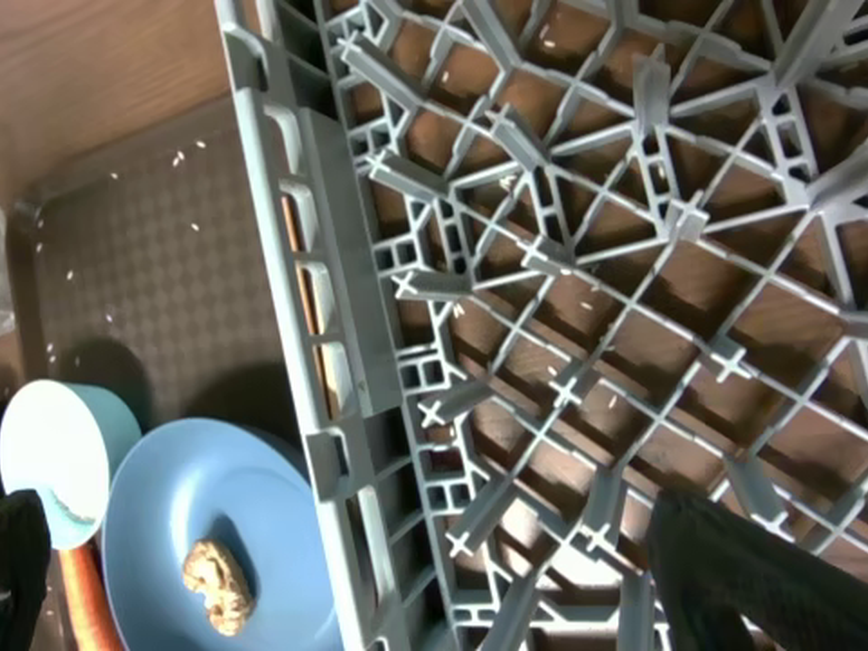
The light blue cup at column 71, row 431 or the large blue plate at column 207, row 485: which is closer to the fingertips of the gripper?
the large blue plate
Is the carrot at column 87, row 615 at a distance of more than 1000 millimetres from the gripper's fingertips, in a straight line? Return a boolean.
false
